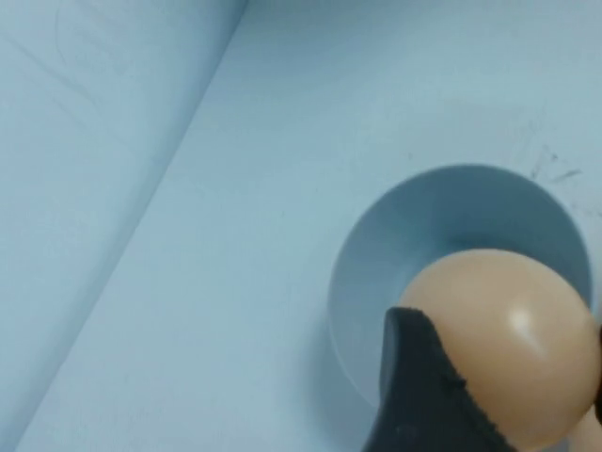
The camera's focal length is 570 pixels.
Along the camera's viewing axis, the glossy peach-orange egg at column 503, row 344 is 11.6 cm out.
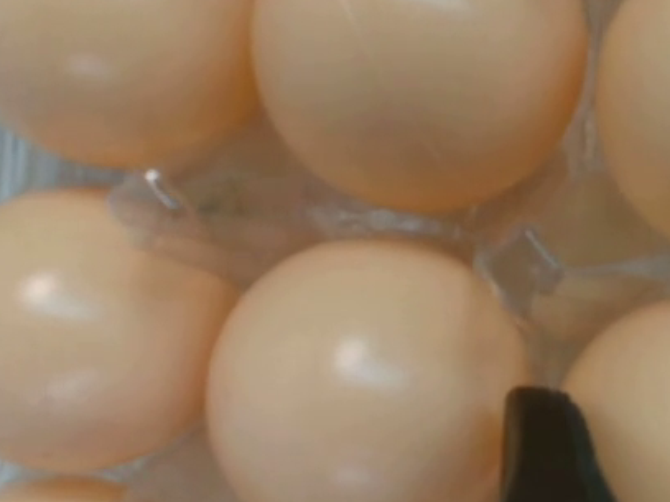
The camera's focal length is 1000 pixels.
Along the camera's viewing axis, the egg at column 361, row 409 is 12.3 cm out.
